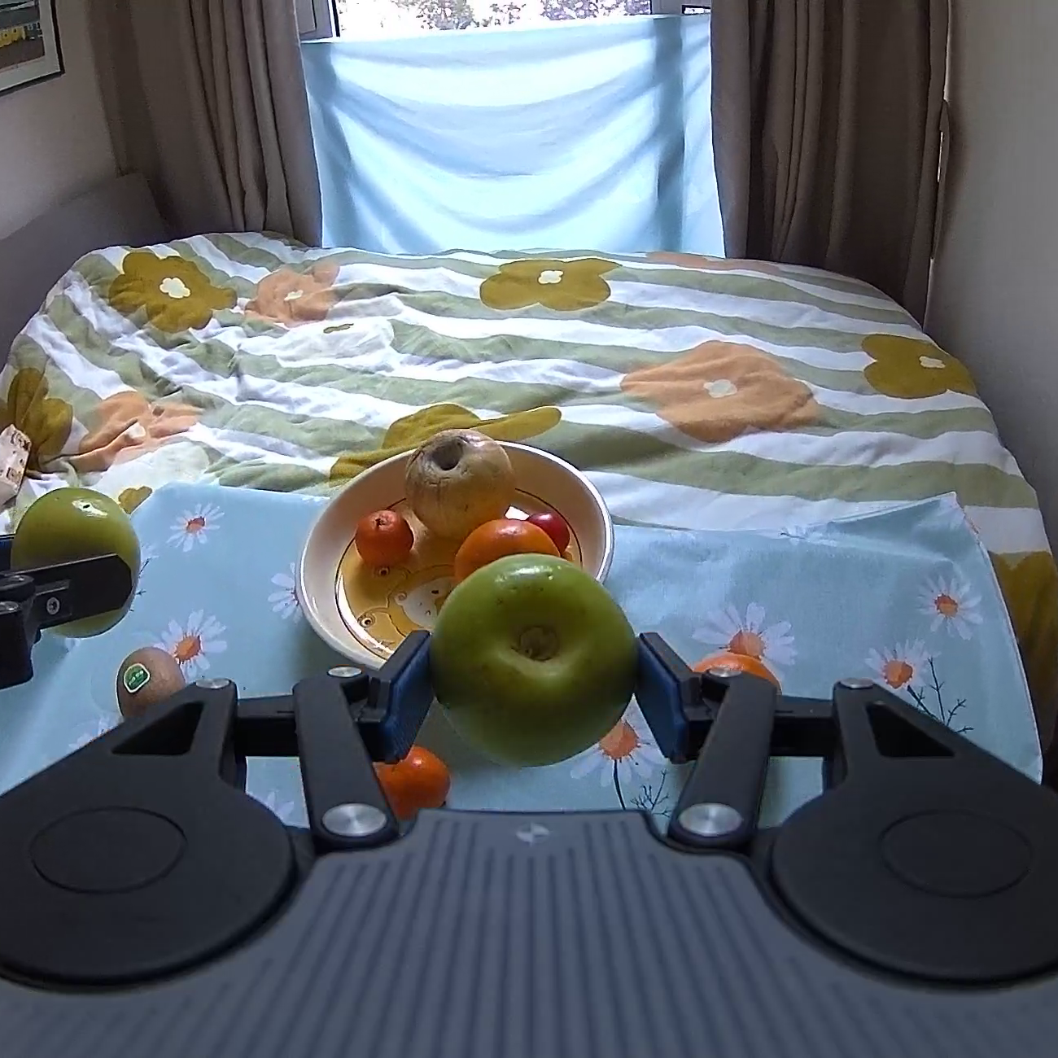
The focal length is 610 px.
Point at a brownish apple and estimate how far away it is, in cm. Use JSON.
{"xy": [457, 485], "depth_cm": 36.8}
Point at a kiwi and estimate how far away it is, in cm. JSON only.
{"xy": [146, 681], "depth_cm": 29.6}
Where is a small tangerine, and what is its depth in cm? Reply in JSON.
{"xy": [413, 779], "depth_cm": 26.1}
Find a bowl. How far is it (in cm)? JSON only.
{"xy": [325, 586], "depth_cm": 37.0}
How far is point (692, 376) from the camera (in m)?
0.87
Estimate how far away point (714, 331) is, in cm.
97.1
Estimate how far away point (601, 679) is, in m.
0.12
